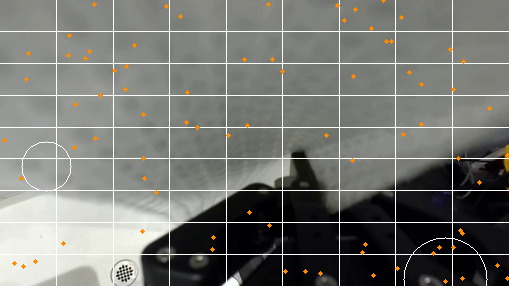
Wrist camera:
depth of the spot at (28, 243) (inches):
55.3
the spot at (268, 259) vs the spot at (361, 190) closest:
spot at (268, 259)
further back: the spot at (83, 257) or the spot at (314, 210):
spot at (83, 257)
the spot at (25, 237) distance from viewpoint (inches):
55.5
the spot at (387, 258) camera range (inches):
3.1
